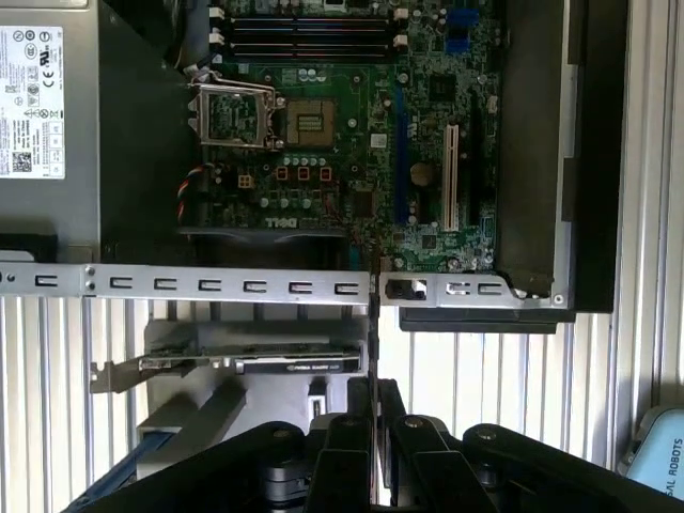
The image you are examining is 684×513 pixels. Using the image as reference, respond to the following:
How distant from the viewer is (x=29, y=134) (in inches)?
8.57

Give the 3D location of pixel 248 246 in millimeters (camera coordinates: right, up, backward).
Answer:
(-49, 8, -219)

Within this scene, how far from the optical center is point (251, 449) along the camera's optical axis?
102 millimetres

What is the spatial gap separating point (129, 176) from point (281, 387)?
216 mm

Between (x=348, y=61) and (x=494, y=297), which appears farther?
(x=348, y=61)

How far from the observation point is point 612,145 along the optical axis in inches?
7.85

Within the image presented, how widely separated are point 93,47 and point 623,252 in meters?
0.419

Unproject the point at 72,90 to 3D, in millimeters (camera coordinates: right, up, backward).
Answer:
(-140, 88, -216)

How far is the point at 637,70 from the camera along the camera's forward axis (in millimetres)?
358

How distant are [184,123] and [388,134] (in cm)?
16.3

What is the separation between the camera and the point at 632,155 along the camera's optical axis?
14.28 inches

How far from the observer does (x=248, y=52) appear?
1.143ft

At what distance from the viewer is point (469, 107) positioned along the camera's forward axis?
1.154 feet

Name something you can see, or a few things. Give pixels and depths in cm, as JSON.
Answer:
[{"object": "metal bracket", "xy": [119, 375], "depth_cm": 26.8}]

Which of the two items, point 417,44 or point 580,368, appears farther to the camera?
point 580,368

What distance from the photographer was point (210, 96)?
338mm

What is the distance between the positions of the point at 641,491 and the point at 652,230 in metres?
0.365

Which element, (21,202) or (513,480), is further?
(21,202)
